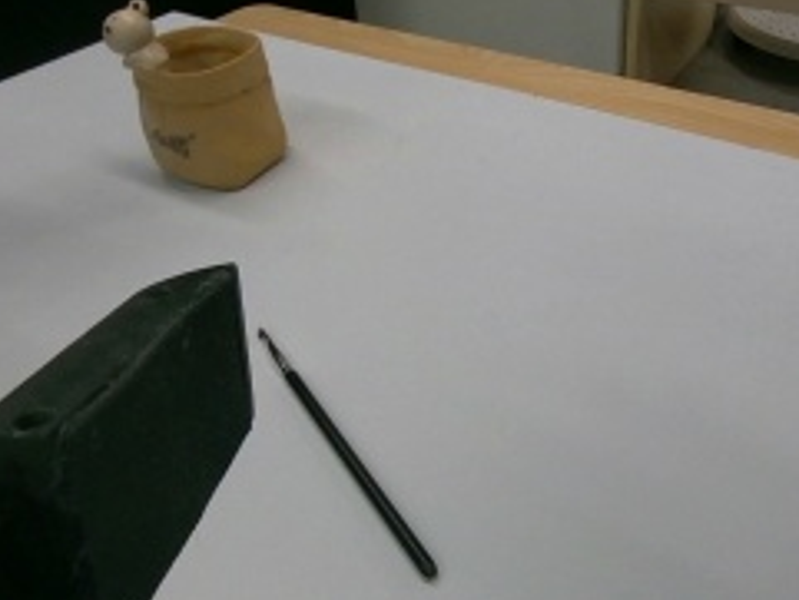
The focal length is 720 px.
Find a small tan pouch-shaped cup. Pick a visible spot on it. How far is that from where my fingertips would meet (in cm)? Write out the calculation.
Where the fingertips would meet: pixel (559, 290), depth ≈ 11.2 cm
Small tan pouch-shaped cup: pixel (207, 107), depth ≈ 40.3 cm
Forward = object depth − fingertip depth = 40.3 − 11.2 = 29.1 cm
Right of the fingertips ≈ -17.4 cm
Down from the fingertips ≈ -8.5 cm
Total distance = √(forward² + right² + down²) = √(29.1² + (-17.4)² + (-8.5)²) = 35.0 cm
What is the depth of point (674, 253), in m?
0.368
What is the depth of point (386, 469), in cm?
27.4
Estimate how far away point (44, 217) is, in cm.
42.3
